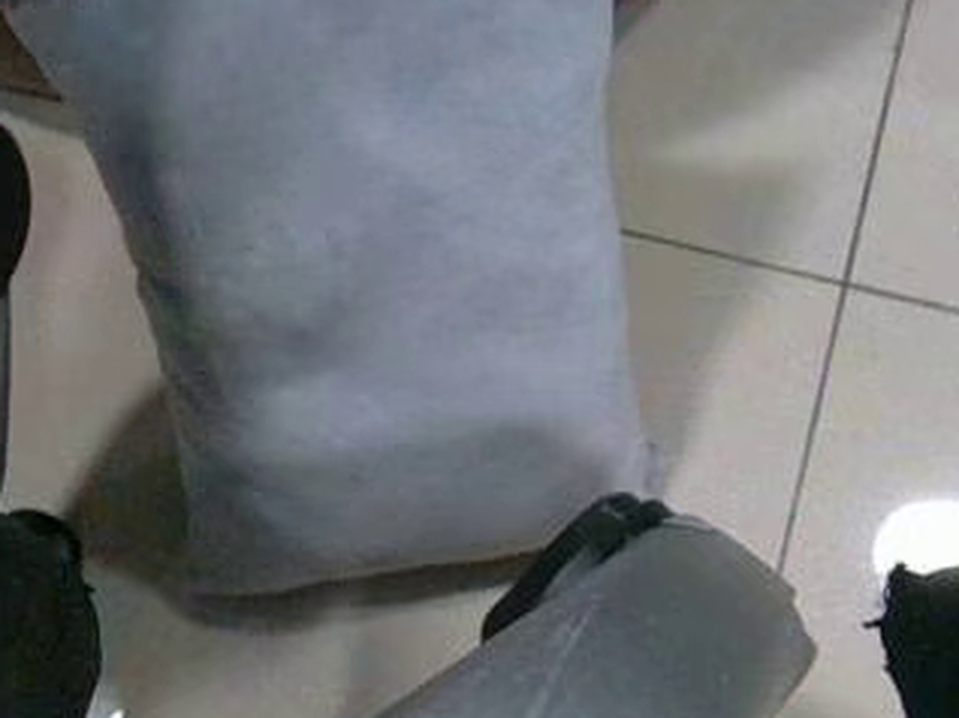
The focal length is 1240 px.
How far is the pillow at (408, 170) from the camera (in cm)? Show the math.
Actual size ~ 20.5 cm
Endpoints: (106, 186), (609, 161)
Apparent size = sqrt((609 - 106)**2 + (186 - 161)**2) = 504 px
Depth = focal length * actual size / apparent size = 1240 * 20.5 / 504 = 50.4 cm
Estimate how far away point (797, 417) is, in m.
0.701
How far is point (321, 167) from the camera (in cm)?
46.9
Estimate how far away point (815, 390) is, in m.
0.706
